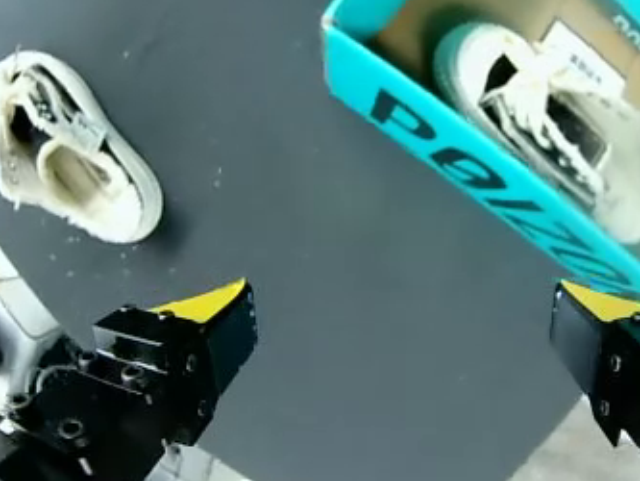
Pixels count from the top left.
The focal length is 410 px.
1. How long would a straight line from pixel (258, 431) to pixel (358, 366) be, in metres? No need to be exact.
0.13 metres
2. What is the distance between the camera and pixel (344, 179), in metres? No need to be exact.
0.36 metres
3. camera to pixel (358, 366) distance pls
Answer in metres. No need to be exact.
0.38 metres
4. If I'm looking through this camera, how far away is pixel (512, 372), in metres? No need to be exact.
0.38 metres
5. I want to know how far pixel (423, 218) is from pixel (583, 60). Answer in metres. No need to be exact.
0.24 metres
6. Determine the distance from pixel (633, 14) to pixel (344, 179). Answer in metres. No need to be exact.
0.35 metres
